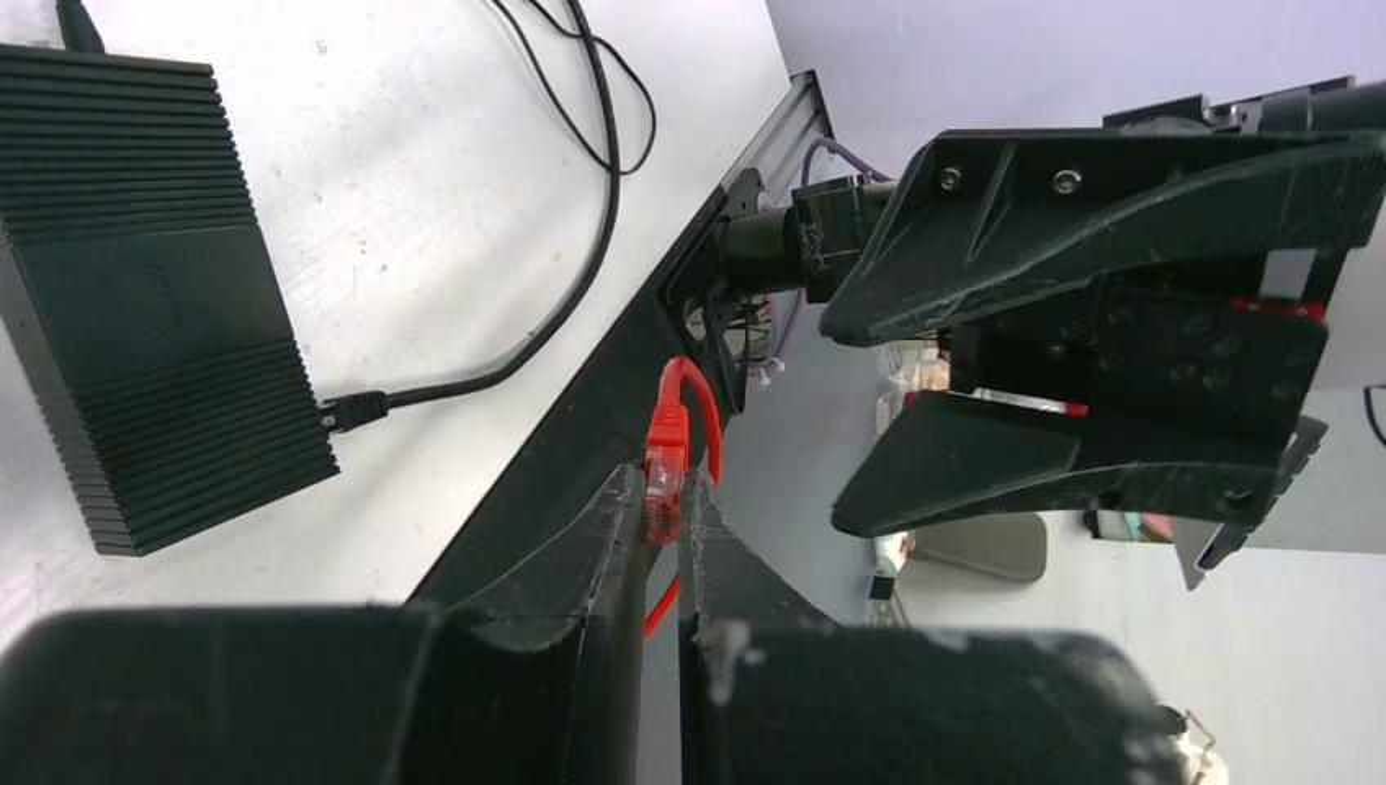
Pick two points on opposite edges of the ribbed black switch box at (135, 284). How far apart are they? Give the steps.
Real size ≈ 13.7 cm
Edges: (61, 51), (212, 525)
Size in pixels = sqrt((212 - 61)^2 + (525 - 51)^2) = 497 px
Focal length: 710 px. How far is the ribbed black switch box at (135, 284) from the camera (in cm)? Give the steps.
Depth = focal length * real size / size in pixels = 710 * 13.7 / 497 = 19.6 cm
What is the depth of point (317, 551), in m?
0.271
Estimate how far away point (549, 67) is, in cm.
39.7
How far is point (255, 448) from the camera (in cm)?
22.8
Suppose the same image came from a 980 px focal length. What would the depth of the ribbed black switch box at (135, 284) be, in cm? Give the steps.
Depth = focal length * real size / size in pixels = 980 * 13.7 / 497 = 27.0 cm
